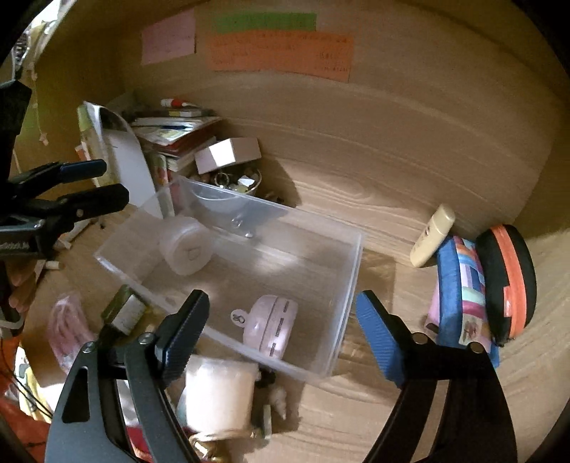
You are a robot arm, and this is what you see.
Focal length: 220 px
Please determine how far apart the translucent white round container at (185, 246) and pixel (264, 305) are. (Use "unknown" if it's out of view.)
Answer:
10.8 cm
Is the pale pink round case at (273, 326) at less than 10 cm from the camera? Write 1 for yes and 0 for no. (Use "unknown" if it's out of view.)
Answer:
0
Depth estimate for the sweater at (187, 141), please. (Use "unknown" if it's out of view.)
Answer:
unknown
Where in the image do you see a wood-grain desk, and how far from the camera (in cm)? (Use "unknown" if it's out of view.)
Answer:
(392, 185), 28.5 cm
